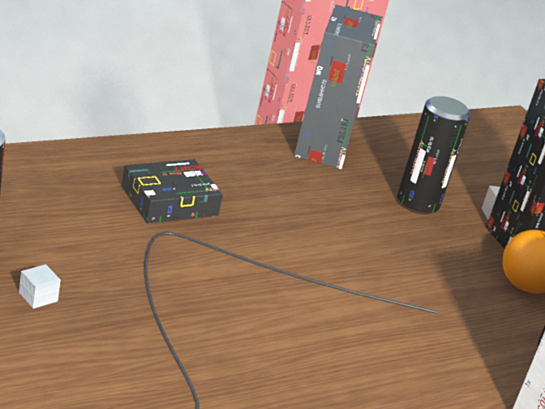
Find the distance between the can at column 433, row 154 and the point at column 156, row 316.
A: 1.3 feet
B: 0.7 feet
A
What's the range from the camera to the can at column 433, row 154?
A: 1.9 feet
B: 2.9 feet
C: 4.3 feet
C
Camera-to-point at column 156, row 316 range?
A: 8.5 feet
B: 5.5 feet
C: 2.3 feet
D: 3.5 feet
D
Depth estimate for the point at column 317, row 83, please.
A: 2.3 feet
B: 8.6 feet
C: 4.4 feet
C
Please tell me the depth of the point at column 123, row 163 as seen from the camera.
A: 4.3 feet
B: 6.1 feet
A
Give the depth of the point at column 462, row 269 relative to the camera.
A: 4.1 feet
B: 6.6 feet
C: 1.6 feet
D: 2.6 feet
A
If I'm looking through this camera, how far away is the point at column 306, row 327?
A: 1.7 feet
B: 3.7 feet
B
